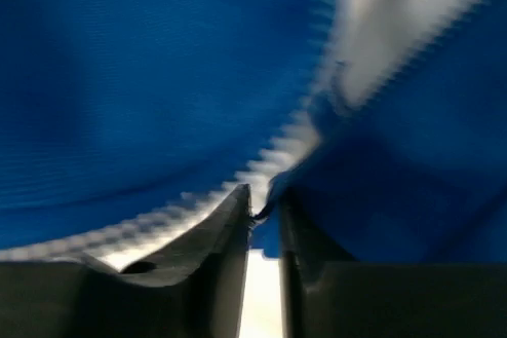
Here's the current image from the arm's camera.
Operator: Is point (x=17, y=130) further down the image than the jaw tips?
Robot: no
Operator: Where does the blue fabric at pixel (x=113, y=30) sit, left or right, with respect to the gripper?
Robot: left
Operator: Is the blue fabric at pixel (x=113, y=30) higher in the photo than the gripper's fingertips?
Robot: yes
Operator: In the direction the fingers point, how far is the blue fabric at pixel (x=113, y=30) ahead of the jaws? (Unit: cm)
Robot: about 4.5 cm
